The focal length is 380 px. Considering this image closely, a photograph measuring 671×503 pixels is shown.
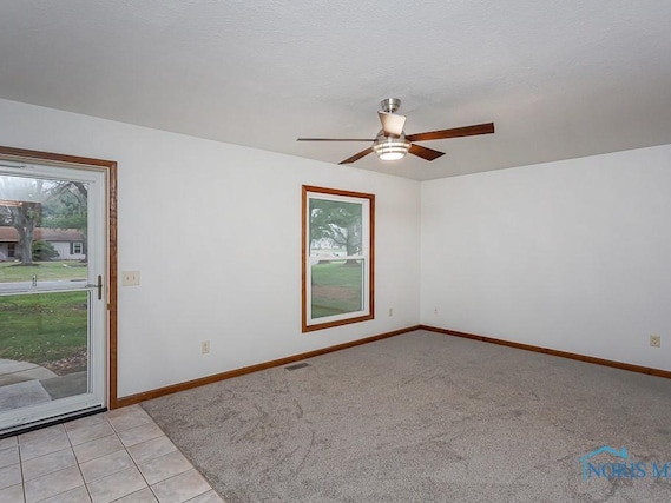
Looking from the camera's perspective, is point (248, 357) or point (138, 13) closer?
point (138, 13)

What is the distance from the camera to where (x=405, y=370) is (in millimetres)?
4039

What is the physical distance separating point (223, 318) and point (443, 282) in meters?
3.41

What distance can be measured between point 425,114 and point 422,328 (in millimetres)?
3864

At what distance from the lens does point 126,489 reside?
2.08 meters

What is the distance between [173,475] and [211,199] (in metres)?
2.36

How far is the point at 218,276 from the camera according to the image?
375 centimetres

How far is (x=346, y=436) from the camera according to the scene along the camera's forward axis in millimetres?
2638

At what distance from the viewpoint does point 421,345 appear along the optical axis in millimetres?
5025

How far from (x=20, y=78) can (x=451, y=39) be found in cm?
258

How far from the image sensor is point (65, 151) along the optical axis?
2899 millimetres

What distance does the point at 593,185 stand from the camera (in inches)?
172

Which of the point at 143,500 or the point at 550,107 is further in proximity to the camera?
the point at 550,107

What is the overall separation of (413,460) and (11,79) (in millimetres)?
3461

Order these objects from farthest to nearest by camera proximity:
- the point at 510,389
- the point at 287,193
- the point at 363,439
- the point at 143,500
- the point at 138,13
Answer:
1. the point at 287,193
2. the point at 510,389
3. the point at 363,439
4. the point at 143,500
5. the point at 138,13

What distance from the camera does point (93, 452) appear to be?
244cm

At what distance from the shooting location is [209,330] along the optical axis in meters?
3.68

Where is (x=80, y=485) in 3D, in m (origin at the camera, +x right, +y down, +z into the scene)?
(-1.44, 1.33, 2.11)

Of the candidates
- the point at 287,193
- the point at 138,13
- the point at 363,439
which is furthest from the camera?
the point at 287,193

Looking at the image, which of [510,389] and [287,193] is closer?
[510,389]

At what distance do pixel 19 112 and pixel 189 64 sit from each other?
155 cm

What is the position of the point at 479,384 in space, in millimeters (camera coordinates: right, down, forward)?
(1378, 1280, 3640)

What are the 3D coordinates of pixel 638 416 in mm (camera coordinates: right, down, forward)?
(2348, 1281, 2959)
